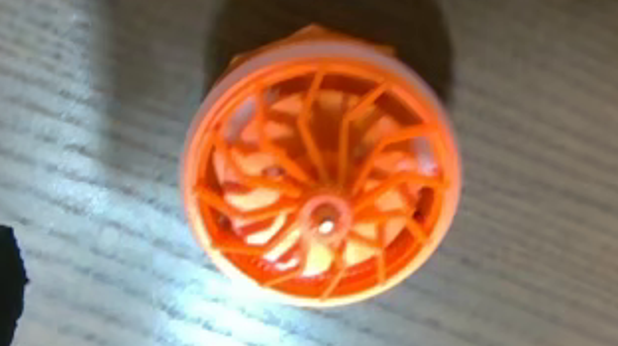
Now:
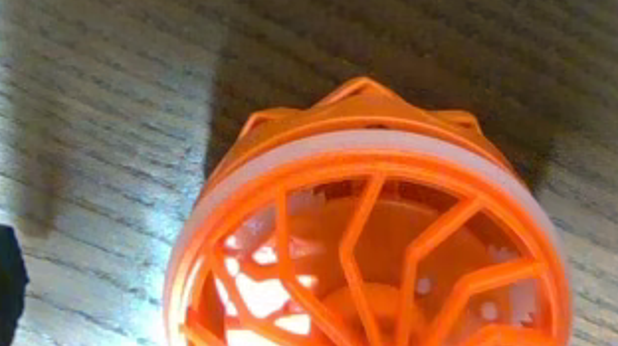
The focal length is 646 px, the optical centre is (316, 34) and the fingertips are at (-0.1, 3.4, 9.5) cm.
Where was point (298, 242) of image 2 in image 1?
[272, 125]
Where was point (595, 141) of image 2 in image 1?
[478, 65]
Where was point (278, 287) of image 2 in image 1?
[260, 157]
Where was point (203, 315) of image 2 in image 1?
[208, 180]
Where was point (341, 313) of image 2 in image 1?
[303, 167]
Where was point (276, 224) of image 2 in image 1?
[256, 111]
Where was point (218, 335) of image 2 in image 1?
[219, 194]
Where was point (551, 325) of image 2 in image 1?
[444, 171]
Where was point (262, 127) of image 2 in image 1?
[245, 55]
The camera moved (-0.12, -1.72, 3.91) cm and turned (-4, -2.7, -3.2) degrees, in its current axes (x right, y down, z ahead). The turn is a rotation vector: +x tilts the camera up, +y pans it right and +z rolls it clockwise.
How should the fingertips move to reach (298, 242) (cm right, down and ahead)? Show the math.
In image 1: (272, 125)
Lens distortion: small
With the camera's turn undone = (272, 125) rotated by (4, 2.7, 3.2) degrees = (299, 78)
Parallax in y = 78 - 242 = -164 px
Pixels from centre = 78 - 34 = 44 px
Depth = (focal length * move down - pixels from centre * move ahead) / parallax = (646 * (-1.72) - 44 * 3.91) / (-164) = (-1111.12 - 172.04) / (-164) = -1283.16 / (-164) = 7.8 cm
Right of the camera = (x - centre x) * depth / focal length = (298 - 316) * 7.8 / 646 = -0.2 cm
Down from the camera = (y - centre y) * depth / focal length = (242 - 34) * 7.8 / 646 = 2.5 cm
From the fingertips = (right, down, depth) - fingertips = (-0.2, 2.5, 7.8) - (-0.1, 3.4, 9.5) = (-0.1, -0.9, -1.7) cm
Between the fingers? maybe
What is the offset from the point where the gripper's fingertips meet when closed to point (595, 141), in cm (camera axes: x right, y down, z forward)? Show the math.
In image 1: (478, 65)
Lens distortion: small
With the camera's turn undone = (478, 65) rotated by (4, 2.7, 3.2) degrees = (510, 30)
Parallax in y = 30 - 141 = -111 px
Pixels from centre = 30 - 34 = -4 px
Depth = (focal length * move down - pixels from centre * move ahead) / parallax = (646 * (-1.72) - (-4) * 3.91) / (-111) = (-1111.12 - (-15.64)) / (-111) = -1095.48 / (-111) = 9.9 cm
Right of the camera = (x - centre x) * depth / focal length = (595 - 316) * 9.9 / 646 = 4.3 cm
Down from the camera = (y - centre y) * depth / focal length = (141 - 34) * 9.9 / 646 = 1.6 cm
From the fingertips = (right, down, depth) - fingertips = (4.3, 1.6, 9.9) - (-0.1, 3.4, 9.5) = (4.4, -1.8, 0.4) cm
Between the fingers? maybe
